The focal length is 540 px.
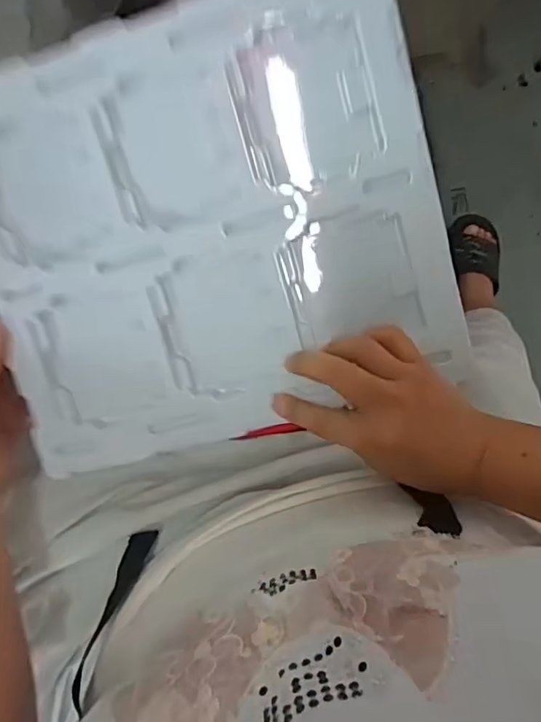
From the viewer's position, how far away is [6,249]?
378 millimetres

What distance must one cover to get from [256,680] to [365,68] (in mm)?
327

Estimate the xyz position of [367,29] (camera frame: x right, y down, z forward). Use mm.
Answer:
(58, -199, 323)

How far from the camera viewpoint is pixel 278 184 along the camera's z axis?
0.351m

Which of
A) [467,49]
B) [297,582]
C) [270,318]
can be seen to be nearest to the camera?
[297,582]

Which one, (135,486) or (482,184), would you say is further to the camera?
(482,184)

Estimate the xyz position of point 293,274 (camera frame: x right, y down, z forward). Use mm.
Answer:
(15, -58, 360)

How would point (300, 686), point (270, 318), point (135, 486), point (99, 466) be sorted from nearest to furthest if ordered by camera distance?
point (300, 686)
point (270, 318)
point (99, 466)
point (135, 486)

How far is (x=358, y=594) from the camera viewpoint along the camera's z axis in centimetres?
23.0

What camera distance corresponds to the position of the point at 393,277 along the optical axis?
356 millimetres

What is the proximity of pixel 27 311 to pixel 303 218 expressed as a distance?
20.5 cm

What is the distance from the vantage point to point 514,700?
17.7cm

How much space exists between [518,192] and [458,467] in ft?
3.300

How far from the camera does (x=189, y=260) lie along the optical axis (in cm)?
37.0

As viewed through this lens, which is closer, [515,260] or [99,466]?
[99,466]

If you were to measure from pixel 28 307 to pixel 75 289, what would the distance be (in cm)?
3.6

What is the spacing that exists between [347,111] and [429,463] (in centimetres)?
22.1

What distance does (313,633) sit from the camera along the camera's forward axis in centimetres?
21.1

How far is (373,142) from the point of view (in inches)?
13.25

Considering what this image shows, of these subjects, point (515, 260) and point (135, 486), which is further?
point (515, 260)

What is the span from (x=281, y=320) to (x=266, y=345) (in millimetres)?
20

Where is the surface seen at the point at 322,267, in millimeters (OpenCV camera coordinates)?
(35, -62, 358)

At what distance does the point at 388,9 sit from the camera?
1.051ft
